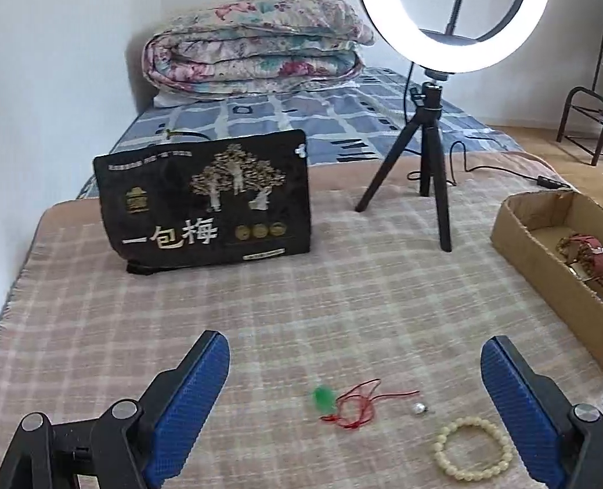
Depth to the surface at [483, 50], please. Answer in cm.
32.4
Depth to the surface at [96, 28], please. Answer in cm.
64.8
Depth to the surface at [601, 19], please. Answer in cm.
133.0
Depth to the surface at [452, 320], please. Answer in cm.
32.9
Depth to the surface at [124, 459], please. Answer in cm.
5.8
Depth to the surface at [580, 149], please. Answer in cm.
157.8
